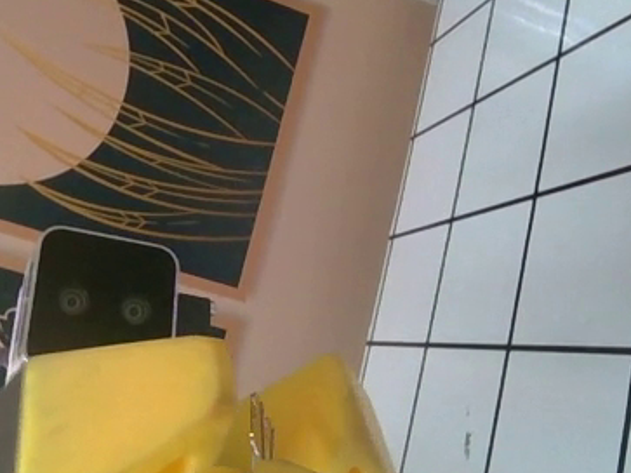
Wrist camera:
Input: I'd like to know the distance between the surface at (x=464, y=367) and the surface at (x=334, y=303).
Output: 247 millimeters or so.
Input: Is the distance from the camera to the surface at (x=265, y=218) smaller than the distance from the camera to the surface at (x=464, y=367)? Yes or no?
Output: No
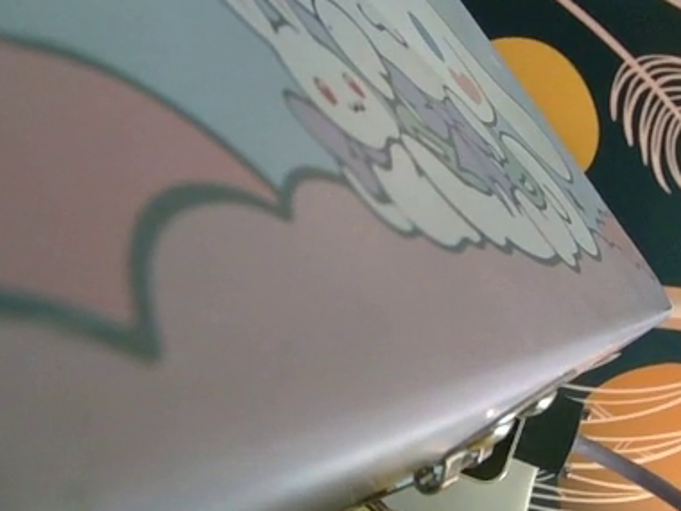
Input: I'd like to know the distance between the surface at (x=653, y=416) and the surface at (x=658, y=18).
Output: 405 millimeters or so.
Input: Is the distance from the camera to the surface at (x=117, y=443) smaller than the distance from the camera to the surface at (x=644, y=230)? Yes or no?
Output: Yes
